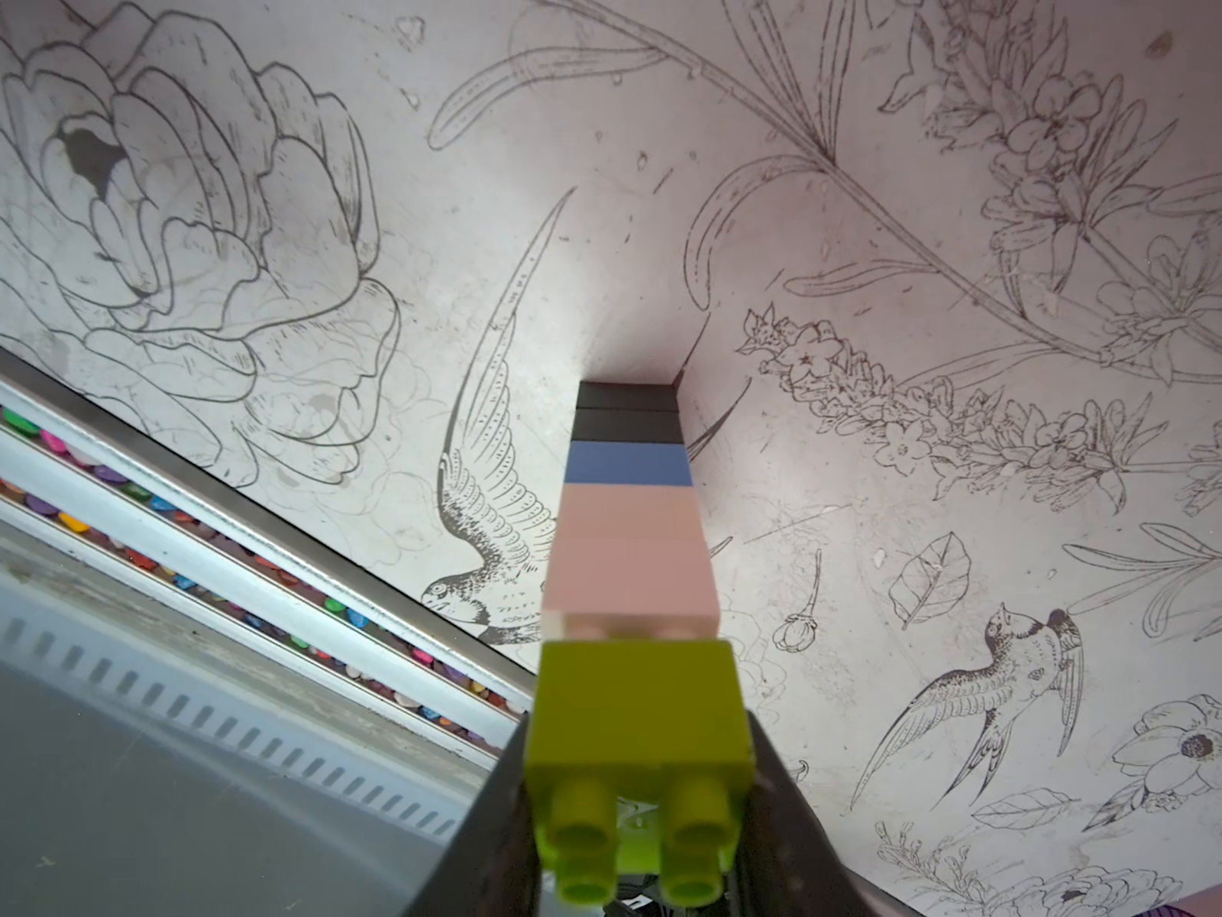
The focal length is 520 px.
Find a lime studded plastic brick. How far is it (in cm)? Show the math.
Position in the image: (641, 762)
Edge pixels: (524, 771), (753, 774)
Size in the image = sqrt((753 - 524)**2 + (774 - 771)**2) = 229 px
True size ~ 2.8 cm
Distance from the camera = focal length * true size / size in the image = 520 * 2.8 / 229 = 6.4 cm
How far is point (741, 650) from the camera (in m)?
0.232
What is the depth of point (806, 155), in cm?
14.3
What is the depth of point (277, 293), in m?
0.156
